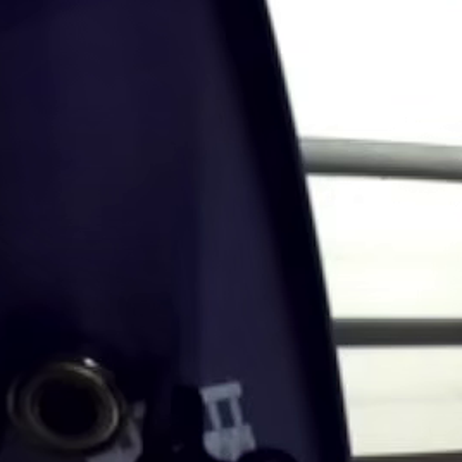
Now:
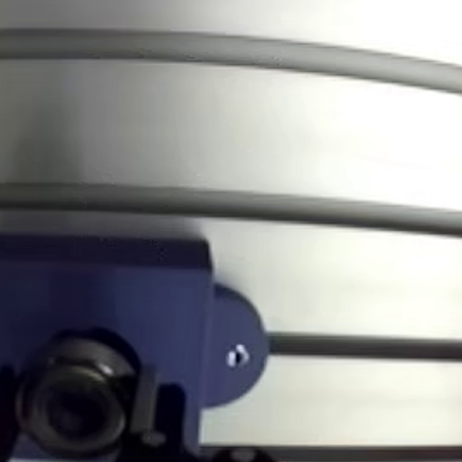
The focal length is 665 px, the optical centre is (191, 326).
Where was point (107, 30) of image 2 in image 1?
out of view
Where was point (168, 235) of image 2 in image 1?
out of view
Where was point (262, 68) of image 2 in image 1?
out of view
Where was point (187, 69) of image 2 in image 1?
out of view
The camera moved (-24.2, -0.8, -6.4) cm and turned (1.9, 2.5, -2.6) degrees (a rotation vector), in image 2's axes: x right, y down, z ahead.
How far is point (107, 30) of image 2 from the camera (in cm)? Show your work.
Match in image 1: out of view, so can't triangulate
Depth by eye ≈ 18.2 cm
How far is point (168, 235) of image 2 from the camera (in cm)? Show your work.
Match in image 1: out of view, so can't triangulate
Depth by eye ≈ 21.4 cm
